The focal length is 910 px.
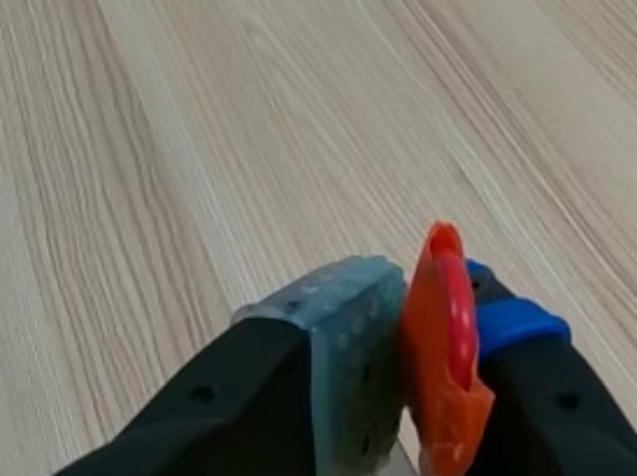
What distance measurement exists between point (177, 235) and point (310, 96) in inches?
4.57

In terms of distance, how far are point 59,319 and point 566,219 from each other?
0.26 metres

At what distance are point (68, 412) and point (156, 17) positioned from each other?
0.27 meters

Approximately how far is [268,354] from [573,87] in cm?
45.2

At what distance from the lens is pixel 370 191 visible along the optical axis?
1.605ft

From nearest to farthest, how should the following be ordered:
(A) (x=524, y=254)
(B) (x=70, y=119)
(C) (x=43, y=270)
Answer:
(A) (x=524, y=254)
(C) (x=43, y=270)
(B) (x=70, y=119)

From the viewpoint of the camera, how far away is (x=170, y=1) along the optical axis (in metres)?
0.61

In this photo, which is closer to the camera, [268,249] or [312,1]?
[268,249]

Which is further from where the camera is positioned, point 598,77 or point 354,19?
point 354,19

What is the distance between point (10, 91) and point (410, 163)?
247 mm

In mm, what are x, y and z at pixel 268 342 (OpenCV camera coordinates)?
(-5, 12, 103)

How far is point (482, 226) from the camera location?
0.46 meters

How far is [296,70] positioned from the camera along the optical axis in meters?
0.56

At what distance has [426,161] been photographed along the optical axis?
496mm

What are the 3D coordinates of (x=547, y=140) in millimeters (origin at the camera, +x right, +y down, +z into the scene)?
(126, -54, 492)

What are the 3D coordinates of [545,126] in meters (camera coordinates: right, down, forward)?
(0.126, -0.063, 0.499)

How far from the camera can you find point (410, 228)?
47.1 centimetres

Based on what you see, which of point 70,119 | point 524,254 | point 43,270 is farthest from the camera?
point 70,119

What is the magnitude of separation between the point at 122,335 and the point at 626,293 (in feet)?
0.80

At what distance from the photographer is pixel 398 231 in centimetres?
47.1

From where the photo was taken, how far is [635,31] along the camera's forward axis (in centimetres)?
53.5

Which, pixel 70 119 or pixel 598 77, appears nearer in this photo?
pixel 598 77

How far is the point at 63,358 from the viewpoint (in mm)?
456
